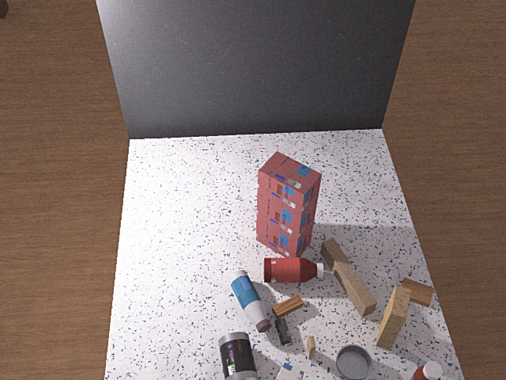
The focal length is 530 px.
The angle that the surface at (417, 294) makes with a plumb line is 90°.
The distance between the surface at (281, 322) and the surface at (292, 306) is 1.7 in.
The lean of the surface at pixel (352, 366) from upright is 90°.
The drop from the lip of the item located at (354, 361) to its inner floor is 0.8 in.
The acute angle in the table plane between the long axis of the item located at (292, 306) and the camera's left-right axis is 29°.
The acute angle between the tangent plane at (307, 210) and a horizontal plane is 90°.
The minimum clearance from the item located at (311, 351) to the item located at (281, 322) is 1.2 in.
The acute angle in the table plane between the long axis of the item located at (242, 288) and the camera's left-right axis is 64°.
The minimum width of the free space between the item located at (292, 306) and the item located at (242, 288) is 0.6 in.
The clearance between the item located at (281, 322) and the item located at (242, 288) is 0.5 in.
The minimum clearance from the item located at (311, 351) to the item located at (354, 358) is 1.7 in.
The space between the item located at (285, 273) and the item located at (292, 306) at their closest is 1.1 in.
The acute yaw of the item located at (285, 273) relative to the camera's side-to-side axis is 0°.
